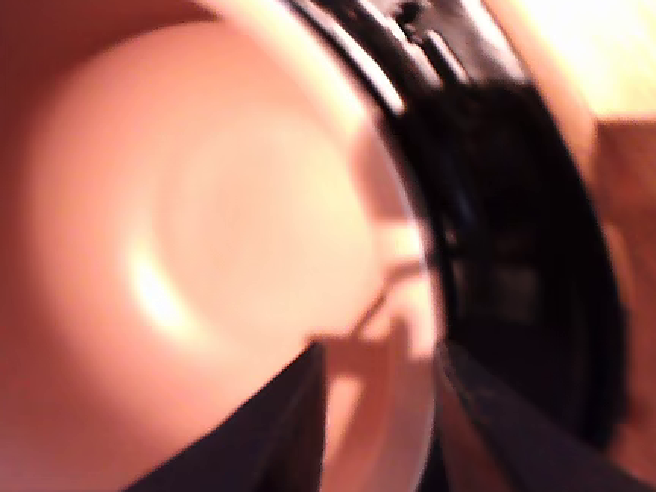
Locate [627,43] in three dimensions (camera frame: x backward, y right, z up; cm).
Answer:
(-28.7, 12.9, 8.7)

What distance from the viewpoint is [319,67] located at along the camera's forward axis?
133mm

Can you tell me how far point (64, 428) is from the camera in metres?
0.223

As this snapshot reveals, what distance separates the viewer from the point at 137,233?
24.1 centimetres

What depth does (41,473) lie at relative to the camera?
8.28 inches

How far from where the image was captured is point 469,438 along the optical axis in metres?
0.104

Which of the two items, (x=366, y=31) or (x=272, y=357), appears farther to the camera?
(x=272, y=357)

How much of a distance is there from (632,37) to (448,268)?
0.644 ft

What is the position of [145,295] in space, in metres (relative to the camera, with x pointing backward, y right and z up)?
(-0.245, -0.064, -0.017)

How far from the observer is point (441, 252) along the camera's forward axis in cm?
14.8

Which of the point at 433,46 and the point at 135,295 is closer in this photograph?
the point at 433,46

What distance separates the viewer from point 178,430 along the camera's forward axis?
23.7cm

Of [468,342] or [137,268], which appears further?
[137,268]

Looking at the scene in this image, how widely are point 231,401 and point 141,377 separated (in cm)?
3.2

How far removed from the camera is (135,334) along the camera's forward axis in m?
0.243

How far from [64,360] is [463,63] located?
16.6 centimetres

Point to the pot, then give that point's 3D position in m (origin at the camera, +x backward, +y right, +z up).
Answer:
(164, 237), at (-0.243, -0.057, 0.003)

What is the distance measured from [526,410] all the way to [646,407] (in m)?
0.270
